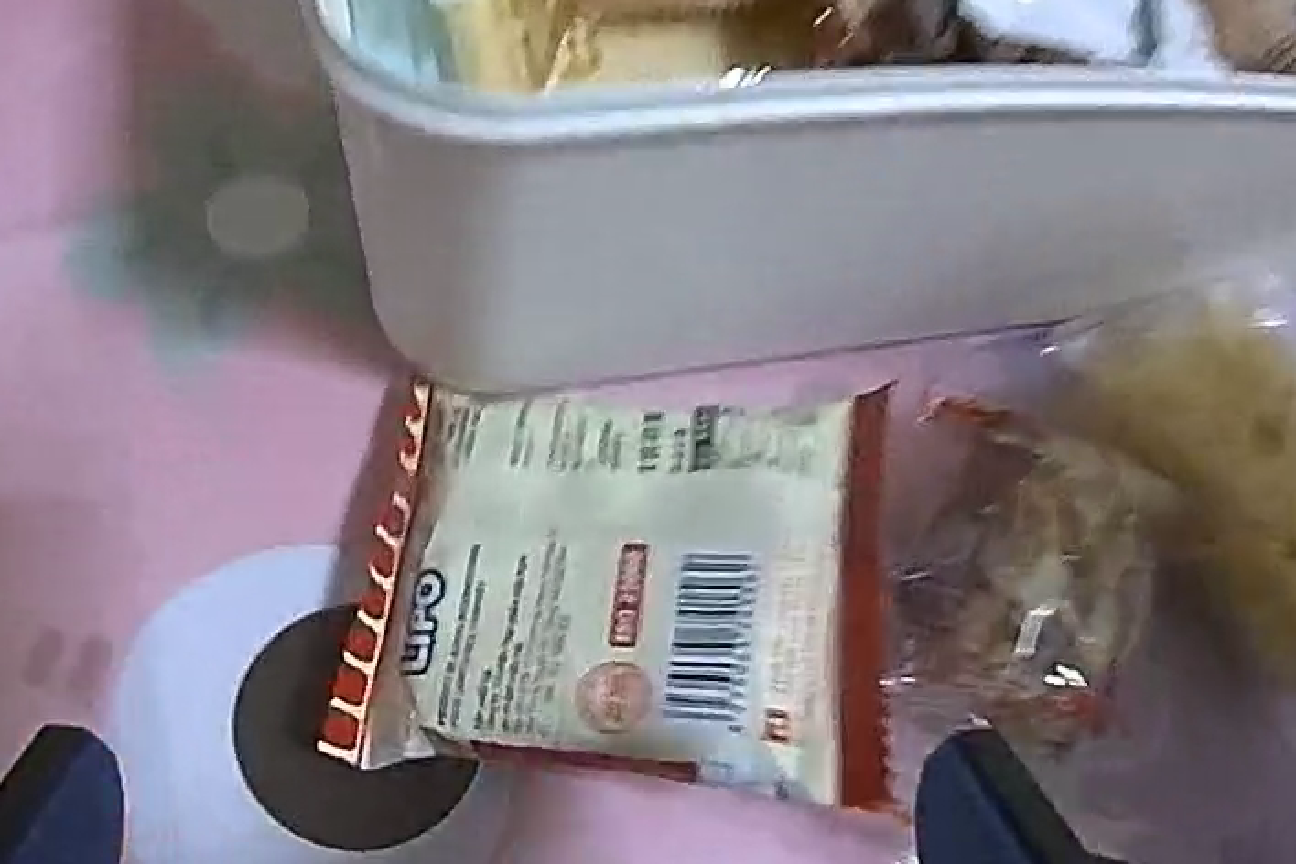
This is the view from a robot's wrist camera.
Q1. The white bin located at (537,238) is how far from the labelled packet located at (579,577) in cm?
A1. Straight line: 5.3cm.

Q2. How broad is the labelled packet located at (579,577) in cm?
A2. 8.1cm

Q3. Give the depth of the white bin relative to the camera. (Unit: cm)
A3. I'd say 15.1cm.

